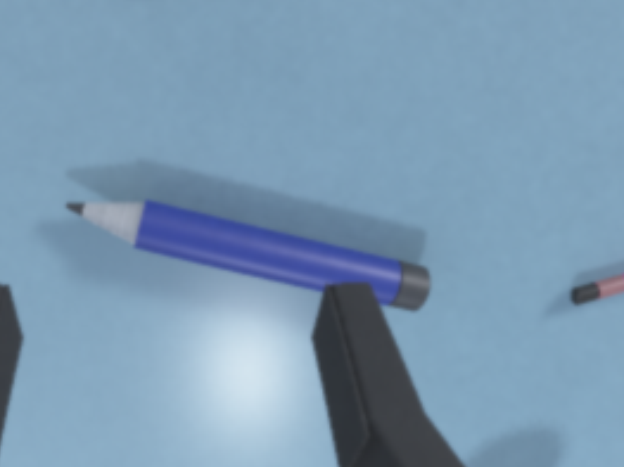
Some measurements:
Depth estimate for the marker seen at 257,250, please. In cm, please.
20.1 cm
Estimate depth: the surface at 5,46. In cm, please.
16.9 cm
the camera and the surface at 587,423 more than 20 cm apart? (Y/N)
Y
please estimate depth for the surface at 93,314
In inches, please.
8.8 in
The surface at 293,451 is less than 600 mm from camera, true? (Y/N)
Y
